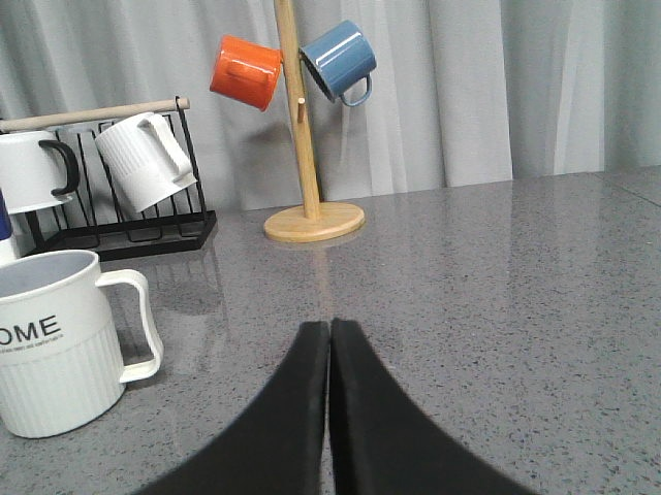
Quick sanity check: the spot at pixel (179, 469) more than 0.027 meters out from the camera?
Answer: yes
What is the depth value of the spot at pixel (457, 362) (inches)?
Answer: roughly 13.5 inches
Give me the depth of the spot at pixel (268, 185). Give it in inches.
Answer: roughly 30.1 inches
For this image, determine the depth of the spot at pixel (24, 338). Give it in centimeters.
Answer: roughly 29.5 centimeters
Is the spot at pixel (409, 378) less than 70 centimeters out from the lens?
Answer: yes
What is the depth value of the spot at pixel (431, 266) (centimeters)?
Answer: roughly 49.5 centimeters
